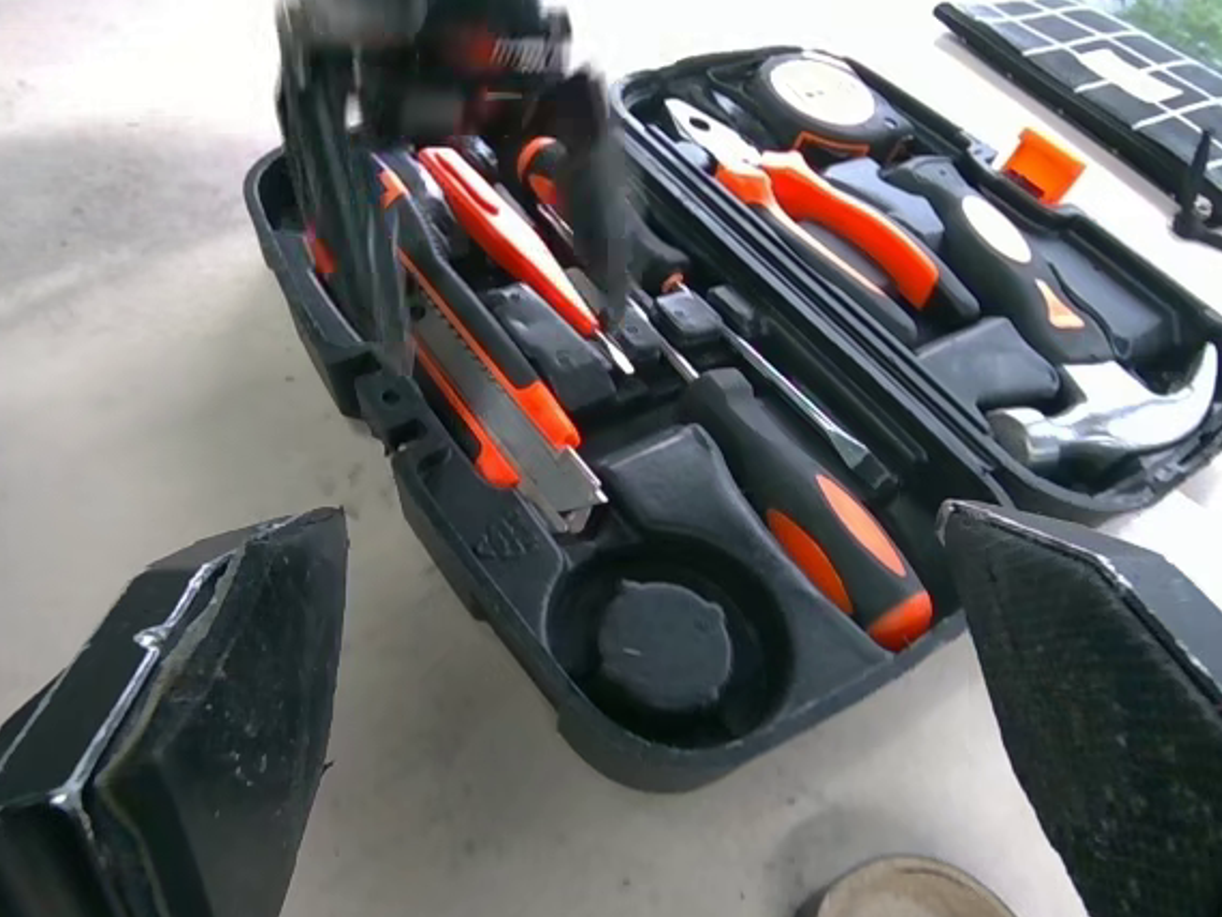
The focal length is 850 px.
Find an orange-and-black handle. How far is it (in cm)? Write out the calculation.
Pixel: (817, 518)
Endpoints: (695, 381), (917, 635)
Size in pixels = √((917 − 695)² + (635 − 381)²) = 337 px
Real size ≈ 9.1 cm
Depth = focal length × real size ÷ size in pixels = 850 × 9.1 ÷ 337 = 23.0 cm
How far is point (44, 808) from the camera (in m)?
0.054
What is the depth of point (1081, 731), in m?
0.072
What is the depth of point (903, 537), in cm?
24.0
